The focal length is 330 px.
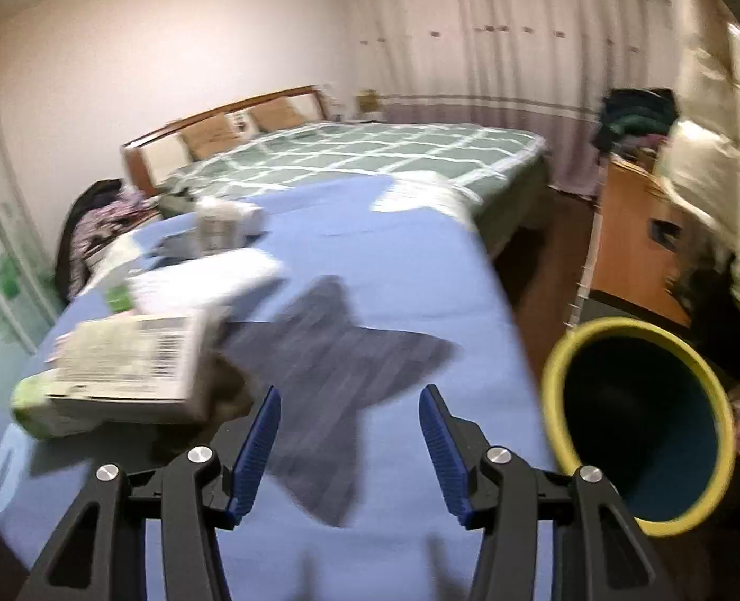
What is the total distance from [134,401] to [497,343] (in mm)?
233

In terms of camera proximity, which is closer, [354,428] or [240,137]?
[354,428]

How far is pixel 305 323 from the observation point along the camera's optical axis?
0.26 m

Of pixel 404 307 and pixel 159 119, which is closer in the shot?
pixel 404 307

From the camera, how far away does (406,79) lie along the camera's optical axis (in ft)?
8.84

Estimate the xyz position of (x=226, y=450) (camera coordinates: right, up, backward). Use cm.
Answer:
(-3.8, -4.0, -7.4)

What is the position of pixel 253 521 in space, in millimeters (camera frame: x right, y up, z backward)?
(-60, -116, -134)

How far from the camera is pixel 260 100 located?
91.05 inches

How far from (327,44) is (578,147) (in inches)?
101.03

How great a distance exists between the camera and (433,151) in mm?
1382

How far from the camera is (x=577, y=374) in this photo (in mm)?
281

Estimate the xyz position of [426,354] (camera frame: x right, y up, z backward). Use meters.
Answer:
(0.039, -0.036, -0.217)

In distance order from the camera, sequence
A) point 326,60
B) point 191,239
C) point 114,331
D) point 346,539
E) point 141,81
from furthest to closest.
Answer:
point 326,60, point 141,81, point 191,239, point 114,331, point 346,539

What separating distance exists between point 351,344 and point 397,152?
144.3 cm

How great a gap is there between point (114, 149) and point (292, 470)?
2569mm

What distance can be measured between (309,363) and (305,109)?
3.09m

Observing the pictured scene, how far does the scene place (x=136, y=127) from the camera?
1.67 metres

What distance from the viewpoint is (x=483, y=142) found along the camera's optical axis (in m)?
1.49

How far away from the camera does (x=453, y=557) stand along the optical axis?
0.11m

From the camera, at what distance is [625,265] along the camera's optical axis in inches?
21.66

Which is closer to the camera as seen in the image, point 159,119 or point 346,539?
point 346,539

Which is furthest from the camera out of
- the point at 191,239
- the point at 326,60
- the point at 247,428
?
the point at 326,60

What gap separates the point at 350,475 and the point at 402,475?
0.03 metres
